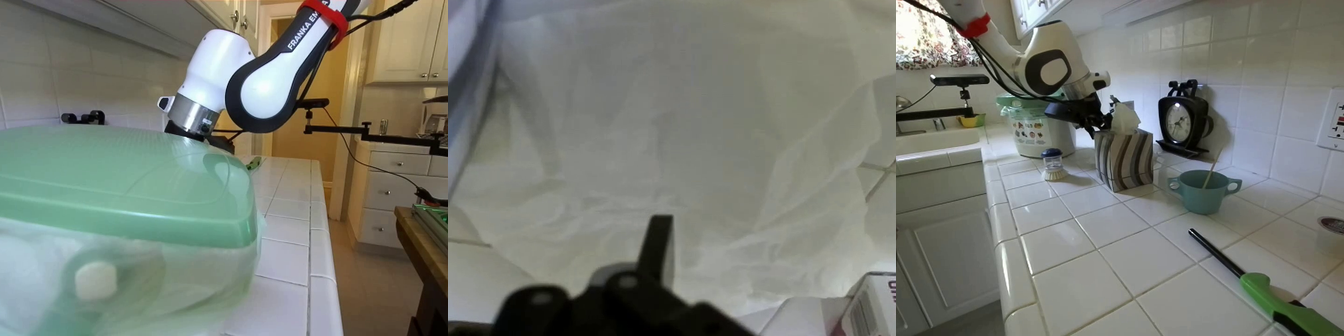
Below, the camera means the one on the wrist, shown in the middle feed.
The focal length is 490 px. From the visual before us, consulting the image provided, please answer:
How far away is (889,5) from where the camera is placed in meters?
0.168

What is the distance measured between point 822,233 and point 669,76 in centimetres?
10.9

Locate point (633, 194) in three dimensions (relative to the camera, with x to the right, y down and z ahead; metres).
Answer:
(-0.018, 0.013, 0.240)

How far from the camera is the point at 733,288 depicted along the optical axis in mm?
281

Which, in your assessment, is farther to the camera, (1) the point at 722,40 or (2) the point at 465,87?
(1) the point at 722,40

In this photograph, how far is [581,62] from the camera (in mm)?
191

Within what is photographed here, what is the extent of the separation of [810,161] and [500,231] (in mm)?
152

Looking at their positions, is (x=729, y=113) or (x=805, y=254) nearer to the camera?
(x=729, y=113)

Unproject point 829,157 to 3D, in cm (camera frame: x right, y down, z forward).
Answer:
(6.5, -0.5, 19.7)

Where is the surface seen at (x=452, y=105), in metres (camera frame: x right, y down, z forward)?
(-0.060, -0.017, 0.141)

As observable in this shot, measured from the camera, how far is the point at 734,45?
17.1 cm

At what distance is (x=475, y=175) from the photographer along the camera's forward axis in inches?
8.81

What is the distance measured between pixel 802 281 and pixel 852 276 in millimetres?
30

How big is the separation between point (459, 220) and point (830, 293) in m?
0.205

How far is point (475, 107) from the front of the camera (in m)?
0.172

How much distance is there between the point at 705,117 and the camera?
0.647 feet

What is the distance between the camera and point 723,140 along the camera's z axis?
0.198 meters

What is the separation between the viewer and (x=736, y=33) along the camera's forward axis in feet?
0.553

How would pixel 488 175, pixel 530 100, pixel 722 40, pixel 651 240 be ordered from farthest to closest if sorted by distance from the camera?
pixel 488 175 > pixel 530 100 > pixel 722 40 > pixel 651 240

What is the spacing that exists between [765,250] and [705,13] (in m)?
0.124

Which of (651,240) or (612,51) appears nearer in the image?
(651,240)

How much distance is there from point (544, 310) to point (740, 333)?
1.68 inches

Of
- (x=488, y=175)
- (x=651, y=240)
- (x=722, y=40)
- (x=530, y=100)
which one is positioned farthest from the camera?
(x=488, y=175)
